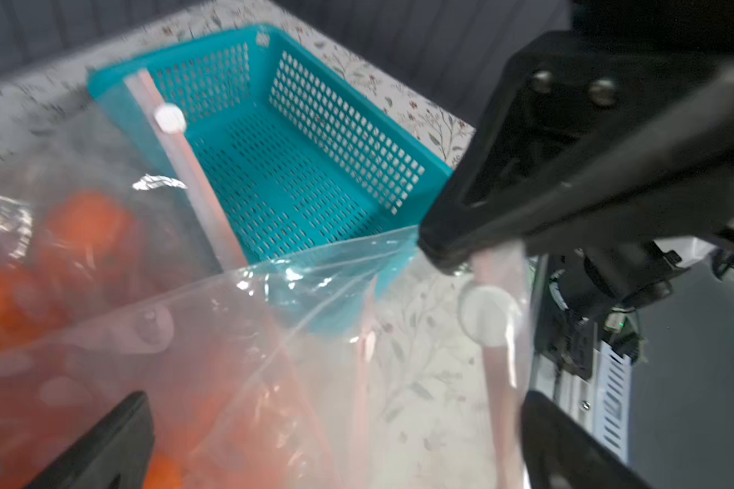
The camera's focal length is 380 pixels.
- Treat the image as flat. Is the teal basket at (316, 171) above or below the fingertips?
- Above.
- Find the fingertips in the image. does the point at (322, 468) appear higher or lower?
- Lower.
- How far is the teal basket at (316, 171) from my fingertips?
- About 0.438 metres.
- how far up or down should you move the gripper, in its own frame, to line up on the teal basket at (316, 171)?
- 0.119 metres down.
